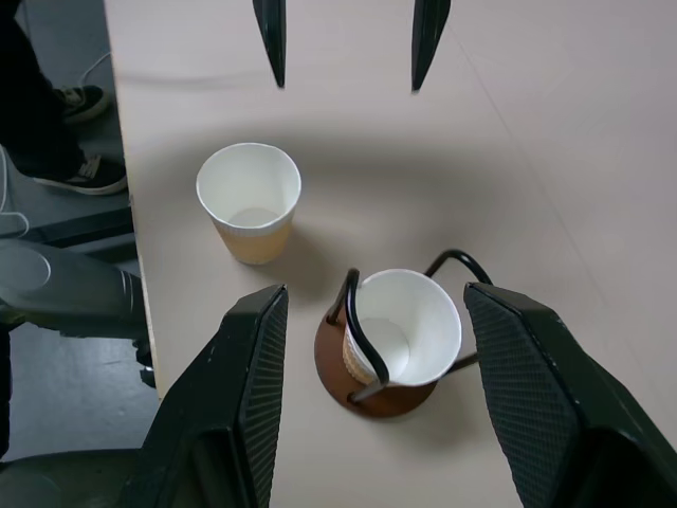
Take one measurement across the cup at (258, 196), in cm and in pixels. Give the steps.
True size ≈ 7.0 cm
Edges: (214, 223), (299, 173)
Apparent size = √((299 - 214)² + (223 - 173)²) = 99 px
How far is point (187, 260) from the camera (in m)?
0.350
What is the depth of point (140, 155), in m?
0.384
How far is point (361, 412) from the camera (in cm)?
31.7
